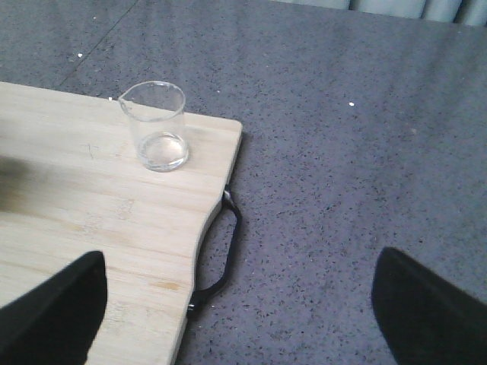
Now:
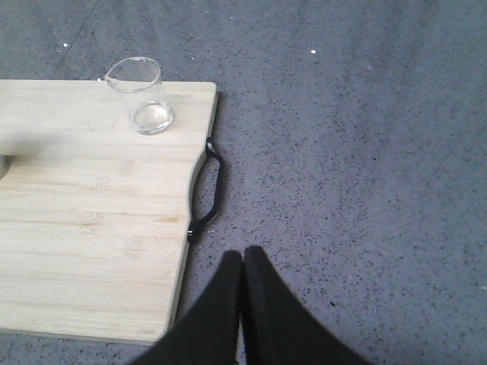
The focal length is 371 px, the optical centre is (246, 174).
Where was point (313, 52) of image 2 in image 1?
[351, 104]
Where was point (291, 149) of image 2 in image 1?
[322, 213]
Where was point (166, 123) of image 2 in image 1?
[180, 160]
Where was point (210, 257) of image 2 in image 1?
[211, 342]
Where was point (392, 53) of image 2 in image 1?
[439, 119]
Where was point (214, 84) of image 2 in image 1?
[239, 124]
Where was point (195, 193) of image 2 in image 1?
[202, 252]
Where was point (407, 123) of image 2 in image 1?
[458, 203]
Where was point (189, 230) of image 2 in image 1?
[191, 303]
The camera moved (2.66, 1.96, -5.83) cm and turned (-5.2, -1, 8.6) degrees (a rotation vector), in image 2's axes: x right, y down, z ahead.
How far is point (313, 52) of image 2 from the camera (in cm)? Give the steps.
Match in image 1: (351, 104)
Lens distortion: small
Without the rotation = (351, 104) rotated by (5.2, 1, -8.6) degrees = (346, 52)
Disparity in x = 346 - 313 = 33 px
Pixels from centre = 346 - 246 = 100 px
Depth = (focal length × move right - pixels from centre × move ahead) / disparity = (371 × 2.66 - 100 × (-5.83)) / 33 = (986.86 - (-583)) / 33 = 1569.86 / 33 = 47.6 cm
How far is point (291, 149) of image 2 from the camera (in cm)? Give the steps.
Match in image 1: (322, 213)
Lens distortion: small
Without the rotation = (322, 213) rotated by (5.2, 1, -8.6) degrees = (331, 167)
Disparity in x = 331 - 291 = 40 px
Pixels from centre = 331 - 246 = 85 px
Depth = (focal length × move right - pixels from centre × move ahead) / disparity = (371 × 2.66 - 85 × (-5.83)) / 40 = (986.86 - (-495.55)) / 40 = 1482.41 / 40 = 37.1 cm
